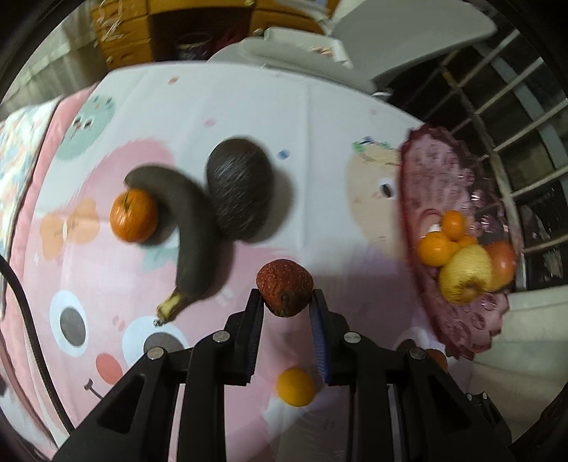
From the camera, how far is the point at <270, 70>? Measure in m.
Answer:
0.24 metres
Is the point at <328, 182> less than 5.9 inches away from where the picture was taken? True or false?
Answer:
False
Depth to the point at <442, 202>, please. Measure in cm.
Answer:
25 centimetres
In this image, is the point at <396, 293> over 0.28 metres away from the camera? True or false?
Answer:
False
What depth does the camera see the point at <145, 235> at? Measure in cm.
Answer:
15 centimetres
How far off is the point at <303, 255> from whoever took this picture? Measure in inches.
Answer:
8 inches
